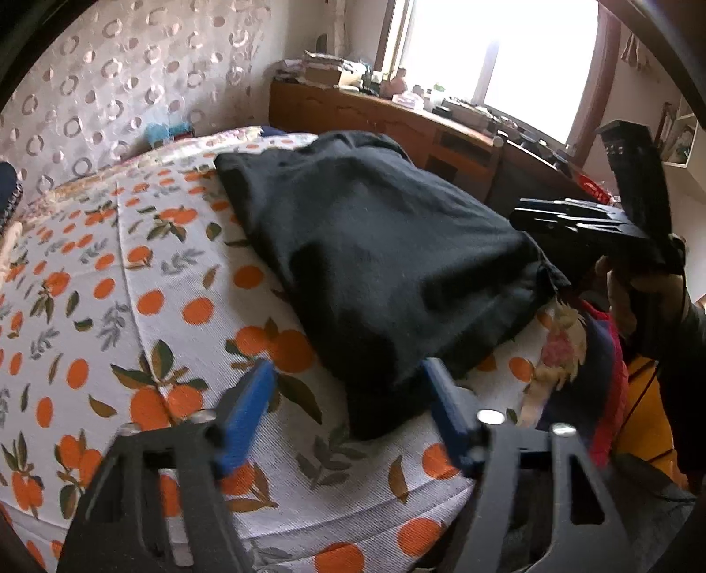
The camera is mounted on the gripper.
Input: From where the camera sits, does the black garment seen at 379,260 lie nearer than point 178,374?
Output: no
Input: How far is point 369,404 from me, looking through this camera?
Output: 12.2 centimetres
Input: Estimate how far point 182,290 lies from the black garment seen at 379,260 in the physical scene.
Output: 13.2 centimetres
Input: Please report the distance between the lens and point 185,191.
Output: 24.9 centimetres
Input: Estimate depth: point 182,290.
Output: 16.3 centimetres
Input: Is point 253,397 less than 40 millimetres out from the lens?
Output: no
